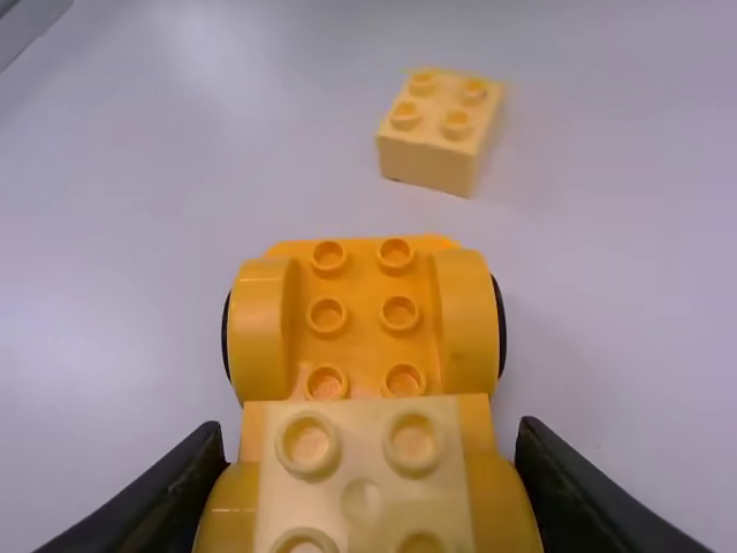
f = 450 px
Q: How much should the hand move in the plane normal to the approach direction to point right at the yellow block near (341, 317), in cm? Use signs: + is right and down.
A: (-0.7, -2.4)
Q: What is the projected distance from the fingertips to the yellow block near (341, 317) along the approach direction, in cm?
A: 1.4
